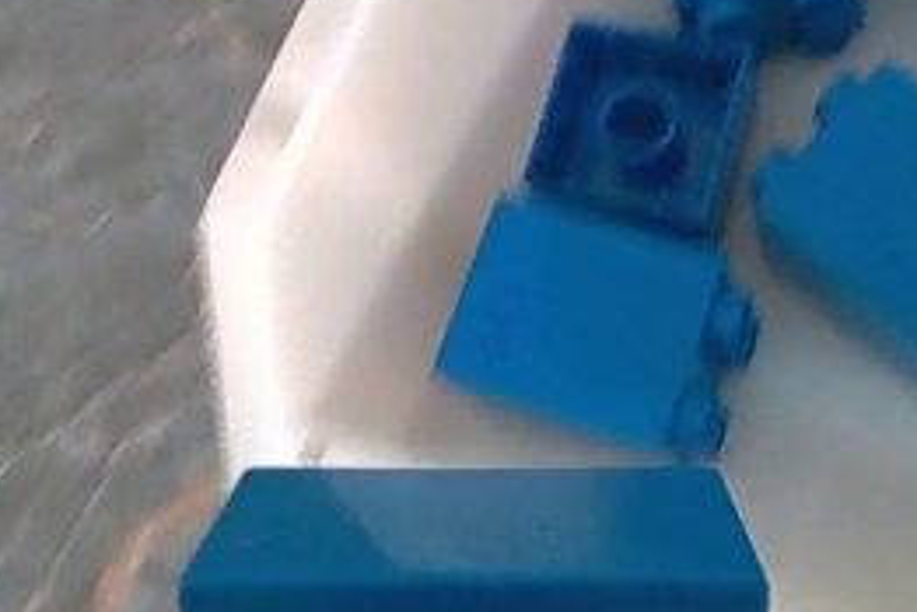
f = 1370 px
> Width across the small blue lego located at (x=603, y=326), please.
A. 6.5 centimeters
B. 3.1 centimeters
B
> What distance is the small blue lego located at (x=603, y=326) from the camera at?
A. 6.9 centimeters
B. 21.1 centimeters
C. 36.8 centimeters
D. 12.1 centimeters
B
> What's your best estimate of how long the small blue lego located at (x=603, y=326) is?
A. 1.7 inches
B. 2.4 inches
A
